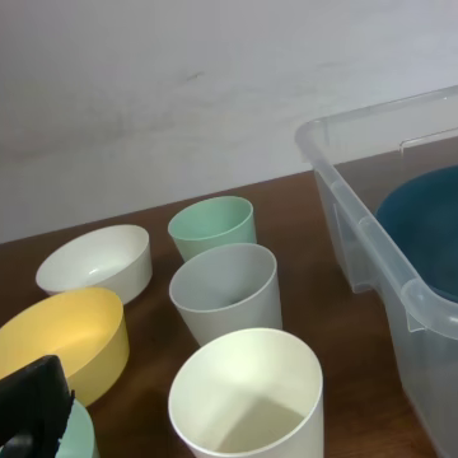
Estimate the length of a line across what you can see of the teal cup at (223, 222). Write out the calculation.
Physical span ~ 7.5 cm
Edge pixels: (172, 236), (252, 215)
Apparent span = sqrt((252 - 172)**2 + (236 - 215)**2) = 83 px
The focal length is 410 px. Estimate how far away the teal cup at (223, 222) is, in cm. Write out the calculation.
Depth = focal length * physical span / apparent span = 410 * 7.5 / 83 = 37.0 cm
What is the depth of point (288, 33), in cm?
53.8
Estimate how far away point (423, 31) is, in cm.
55.2
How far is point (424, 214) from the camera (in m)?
0.358
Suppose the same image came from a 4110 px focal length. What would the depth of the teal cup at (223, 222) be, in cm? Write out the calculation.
Depth = focal length * physical span / apparent span = 4110 * 7.5 / 83 = 371.4 cm
